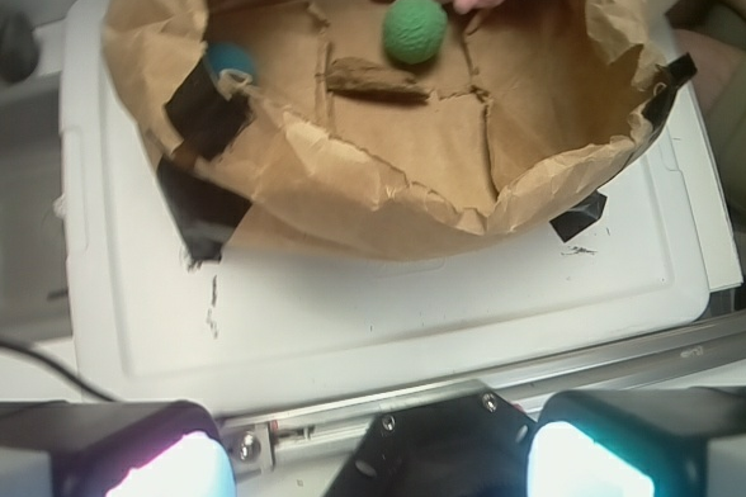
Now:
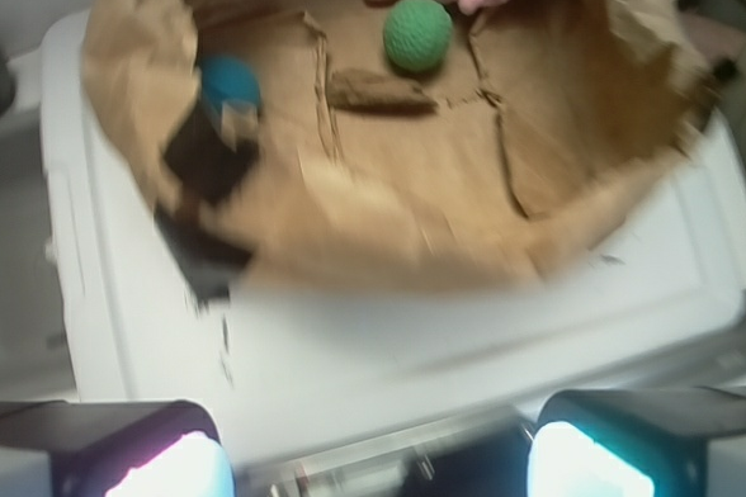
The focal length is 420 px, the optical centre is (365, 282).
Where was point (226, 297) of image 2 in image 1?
[218, 259]
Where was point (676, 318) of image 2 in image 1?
[642, 311]
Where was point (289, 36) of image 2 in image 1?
[296, 23]
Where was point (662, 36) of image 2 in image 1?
[631, 37]
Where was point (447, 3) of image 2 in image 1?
[444, 2]
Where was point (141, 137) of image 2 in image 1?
[149, 98]
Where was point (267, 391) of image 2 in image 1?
[250, 348]
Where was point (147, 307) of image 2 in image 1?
[145, 263]
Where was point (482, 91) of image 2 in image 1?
[472, 87]
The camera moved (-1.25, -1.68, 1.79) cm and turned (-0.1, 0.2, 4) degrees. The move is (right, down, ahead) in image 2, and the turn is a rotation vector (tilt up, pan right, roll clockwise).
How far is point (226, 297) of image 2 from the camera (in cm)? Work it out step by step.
Match in image 1: (218, 259)
Lens distortion: small
Without the rotation = (218, 259) rotated by (0.1, -0.2, -4) degrees = (215, 269)
Parallax in y = 269 - 297 = -28 px
Pixels from centre = 269 - 282 = -13 px
Depth = (focal length * move down - pixels from centre * move ahead) / parallax = (420 * (-1.68) - (-13) * 1.79) / (-28) = (-705.6 - (-23.27)) / (-28) = -682.33 / (-28) = 24.4 cm
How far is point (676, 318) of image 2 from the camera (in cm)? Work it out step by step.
Match in image 1: (642, 311)
Lens distortion: too large to triangulate
Depth ≈ 25.2 cm
